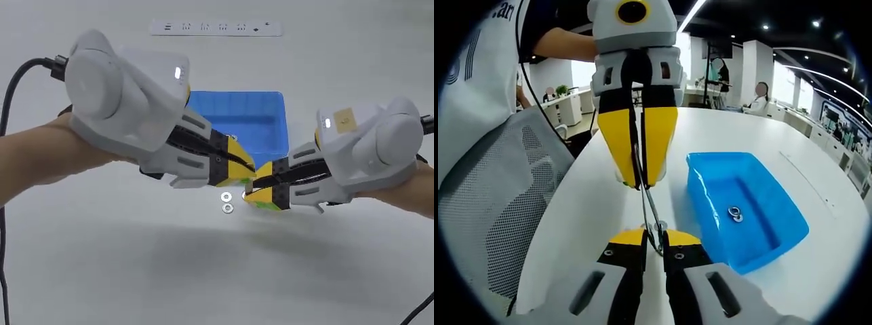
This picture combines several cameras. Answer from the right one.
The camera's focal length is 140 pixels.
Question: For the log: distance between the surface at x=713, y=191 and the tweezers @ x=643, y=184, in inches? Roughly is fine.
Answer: Straight-line distance, the surface at x=713, y=191 to the tweezers @ x=643, y=184: 6 inches.

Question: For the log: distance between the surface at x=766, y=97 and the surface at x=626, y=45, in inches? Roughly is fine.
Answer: Straight-line distance, the surface at x=766, y=97 to the surface at x=626, y=45: 89 inches.

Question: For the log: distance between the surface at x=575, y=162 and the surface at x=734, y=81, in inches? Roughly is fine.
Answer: Straight-line distance, the surface at x=575, y=162 to the surface at x=734, y=81: 184 inches.

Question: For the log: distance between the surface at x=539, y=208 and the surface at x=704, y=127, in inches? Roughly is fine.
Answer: Straight-line distance, the surface at x=539, y=208 to the surface at x=704, y=127: 19 inches.

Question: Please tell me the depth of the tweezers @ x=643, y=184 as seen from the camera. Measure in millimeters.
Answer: The tweezers @ x=643, y=184 is at a depth of 82 millimeters.

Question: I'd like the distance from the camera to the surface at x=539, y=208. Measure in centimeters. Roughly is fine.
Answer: Looking through the camera, the surface at x=539, y=208 is about 18 centimeters away.

